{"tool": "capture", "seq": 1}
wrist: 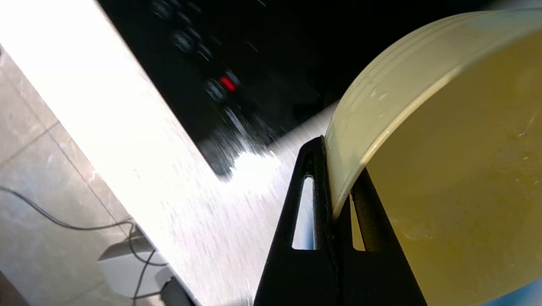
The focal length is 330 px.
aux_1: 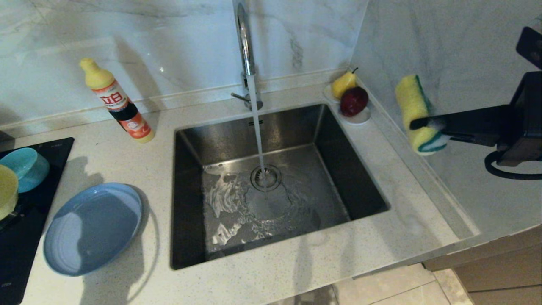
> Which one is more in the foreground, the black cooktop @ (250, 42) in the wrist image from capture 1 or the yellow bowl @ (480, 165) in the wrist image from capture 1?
the yellow bowl
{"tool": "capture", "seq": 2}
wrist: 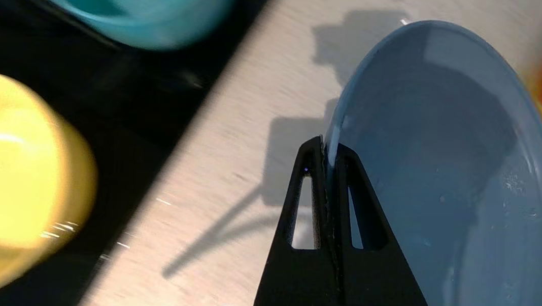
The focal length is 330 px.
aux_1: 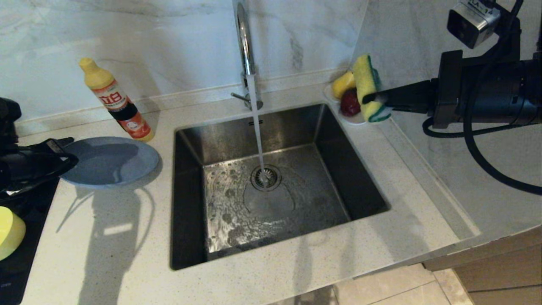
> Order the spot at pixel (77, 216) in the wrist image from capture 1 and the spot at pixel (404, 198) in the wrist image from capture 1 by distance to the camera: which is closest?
the spot at pixel (404, 198) in the wrist image from capture 1
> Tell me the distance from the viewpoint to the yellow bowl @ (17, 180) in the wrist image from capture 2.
8.7 in
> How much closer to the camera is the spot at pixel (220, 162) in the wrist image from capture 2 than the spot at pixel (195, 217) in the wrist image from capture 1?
3.3 in
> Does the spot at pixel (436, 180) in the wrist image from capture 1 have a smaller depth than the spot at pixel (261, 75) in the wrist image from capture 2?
yep
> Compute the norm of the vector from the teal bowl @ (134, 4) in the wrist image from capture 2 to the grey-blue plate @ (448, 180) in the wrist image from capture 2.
8.9 in
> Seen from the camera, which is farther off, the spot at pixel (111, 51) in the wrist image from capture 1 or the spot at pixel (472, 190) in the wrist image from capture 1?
the spot at pixel (111, 51) in the wrist image from capture 1
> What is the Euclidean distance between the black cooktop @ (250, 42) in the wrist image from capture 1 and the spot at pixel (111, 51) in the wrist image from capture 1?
4.7 in
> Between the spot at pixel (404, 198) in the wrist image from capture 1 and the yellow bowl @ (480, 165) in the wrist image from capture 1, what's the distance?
1.5 in
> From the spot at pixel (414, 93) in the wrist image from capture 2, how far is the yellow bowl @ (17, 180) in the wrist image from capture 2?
9.8 in
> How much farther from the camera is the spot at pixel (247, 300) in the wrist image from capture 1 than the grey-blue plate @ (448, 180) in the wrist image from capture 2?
5.4 in
